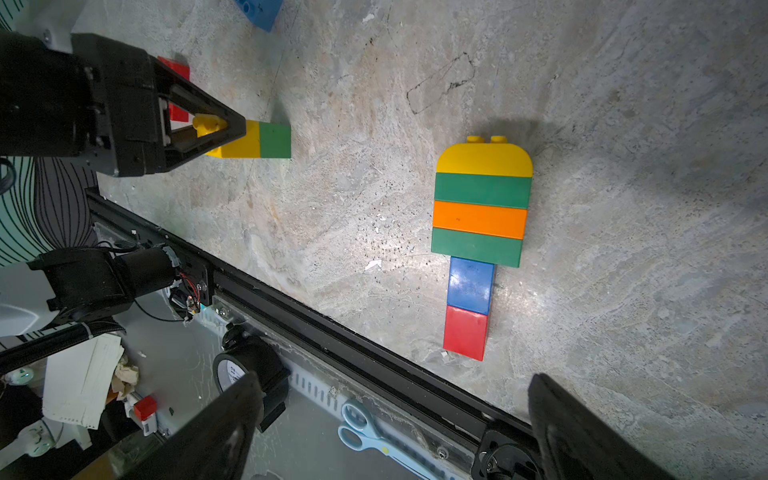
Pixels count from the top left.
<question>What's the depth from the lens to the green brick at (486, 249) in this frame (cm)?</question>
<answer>Roughly 19.2 centimetres.</answer>
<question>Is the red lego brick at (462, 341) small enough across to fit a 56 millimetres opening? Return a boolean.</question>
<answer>True</answer>
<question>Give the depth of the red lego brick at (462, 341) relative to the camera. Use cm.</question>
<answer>Roughly 21.6 centimetres.</answer>
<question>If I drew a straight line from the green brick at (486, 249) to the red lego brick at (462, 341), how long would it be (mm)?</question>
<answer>Roughly 74 millimetres.</answer>
